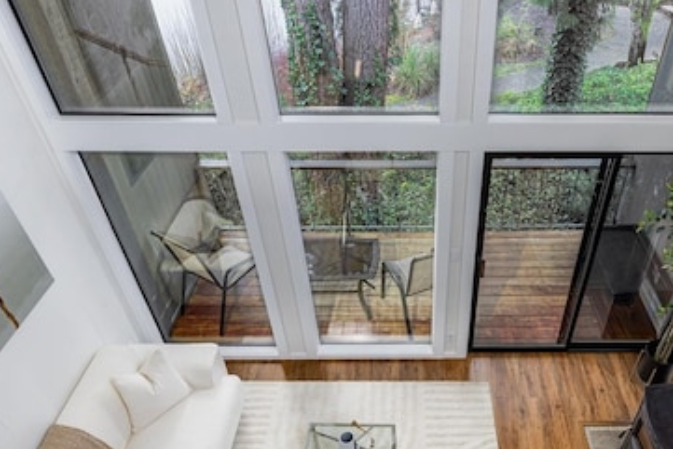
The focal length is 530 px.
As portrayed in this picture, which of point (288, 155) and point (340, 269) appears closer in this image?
point (288, 155)

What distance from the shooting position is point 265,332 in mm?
4166

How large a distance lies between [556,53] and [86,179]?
279cm

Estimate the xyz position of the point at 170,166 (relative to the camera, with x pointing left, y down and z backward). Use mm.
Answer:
(998, -340, -3525)

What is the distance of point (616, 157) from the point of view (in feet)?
9.72

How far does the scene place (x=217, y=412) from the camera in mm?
3210

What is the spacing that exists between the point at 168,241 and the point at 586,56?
2875 mm

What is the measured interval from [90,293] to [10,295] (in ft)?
2.33

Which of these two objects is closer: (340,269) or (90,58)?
(90,58)

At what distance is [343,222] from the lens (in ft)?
11.6

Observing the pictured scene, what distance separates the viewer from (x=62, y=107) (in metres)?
3.25

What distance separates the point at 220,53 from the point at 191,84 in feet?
1.08

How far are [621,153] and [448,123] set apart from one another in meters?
1.02

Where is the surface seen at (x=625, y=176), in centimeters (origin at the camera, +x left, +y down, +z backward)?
(-175, -29, -307)

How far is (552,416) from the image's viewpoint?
134 inches

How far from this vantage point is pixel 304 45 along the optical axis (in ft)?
9.56

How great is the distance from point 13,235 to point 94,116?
2.61 feet

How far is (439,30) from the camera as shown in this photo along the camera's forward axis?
2719 mm

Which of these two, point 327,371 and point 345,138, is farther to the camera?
point 327,371

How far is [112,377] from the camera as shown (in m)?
3.22

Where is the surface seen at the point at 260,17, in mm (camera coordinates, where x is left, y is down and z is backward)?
(346, -989, -2767)

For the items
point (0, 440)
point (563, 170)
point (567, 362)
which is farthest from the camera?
point (567, 362)

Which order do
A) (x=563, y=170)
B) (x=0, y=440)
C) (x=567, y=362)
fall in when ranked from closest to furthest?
(x=0, y=440)
(x=563, y=170)
(x=567, y=362)
